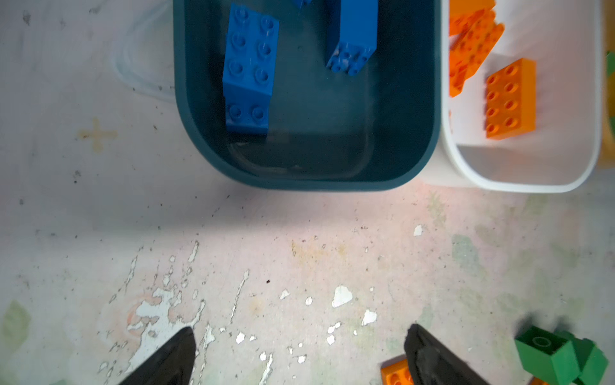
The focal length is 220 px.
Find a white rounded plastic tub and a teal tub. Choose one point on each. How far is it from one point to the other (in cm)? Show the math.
White rounded plastic tub: pixel (545, 161), depth ≈ 20.7 cm
Teal tub: pixel (355, 129), depth ≈ 19.9 cm
Offset across the image ≈ 18.6 cm
Depth offset = 20.7 - 19.9 = 0.8 cm
Total distance = √(offset across the image² + depth offset²) = √(18.6² + 0.8²) = 18.6 cm
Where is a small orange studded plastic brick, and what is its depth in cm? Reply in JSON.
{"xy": [511, 84], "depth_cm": 21.5}
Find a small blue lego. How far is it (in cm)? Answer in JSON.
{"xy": [353, 15], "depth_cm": 16.8}
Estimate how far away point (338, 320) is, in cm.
20.0
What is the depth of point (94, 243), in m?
0.158
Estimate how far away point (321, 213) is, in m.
0.197
